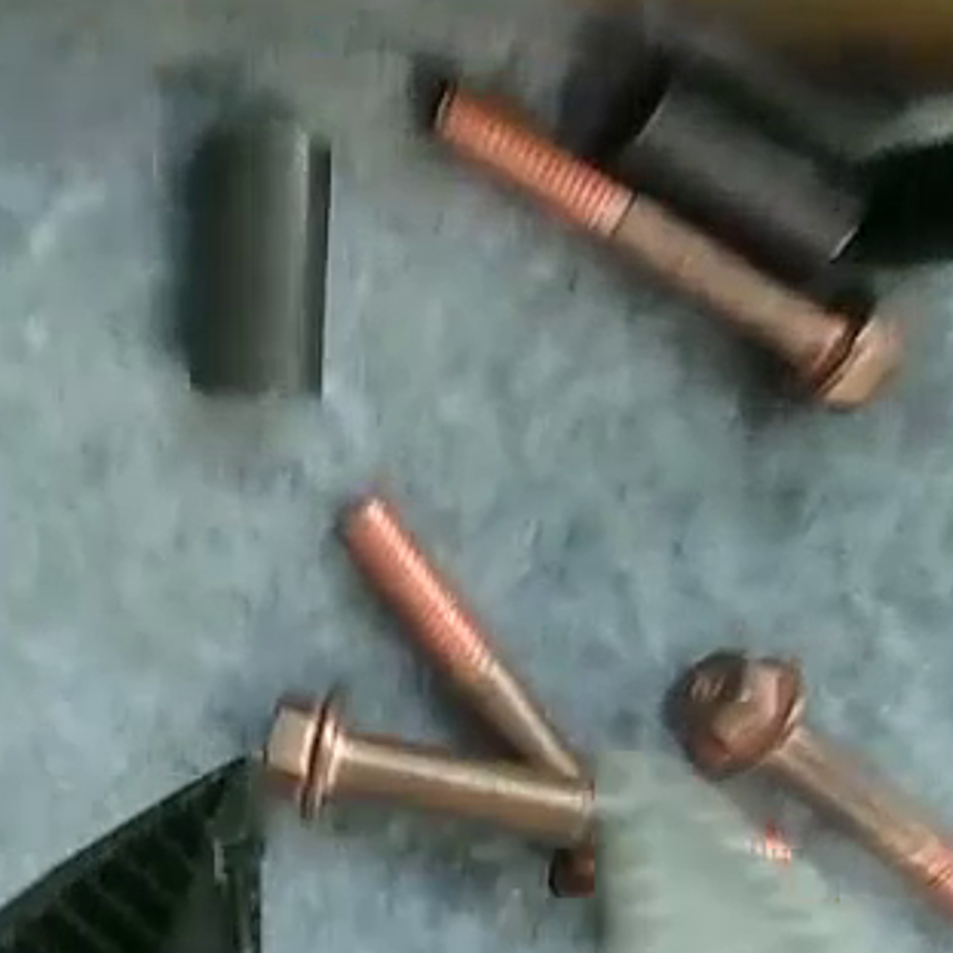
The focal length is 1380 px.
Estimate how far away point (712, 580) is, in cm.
21.0
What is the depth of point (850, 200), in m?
0.19
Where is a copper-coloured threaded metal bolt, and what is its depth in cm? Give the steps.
Pixel: (317, 758)
Opposite edges: (266, 738), (574, 842)
Size in the image = sqrt((574 - 266)**2 + (842 - 738)**2) = 325 px
Physical size ~ 4.9 cm
Distance = focal length * physical size / size in the image = 1380 * 4.9 / 325 = 20.8 cm
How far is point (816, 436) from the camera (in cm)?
21.0
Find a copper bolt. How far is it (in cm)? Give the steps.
Pixel: (841, 356)
Opposite edges: (433, 129), (886, 379)
Size in the image = sqrt((886 - 433)**2 + (379 - 129)**2) = 517 px
Physical size ~ 7.3 cm
Distance = focal length * physical size / size in the image = 1380 * 7.3 / 517 = 19.5 cm
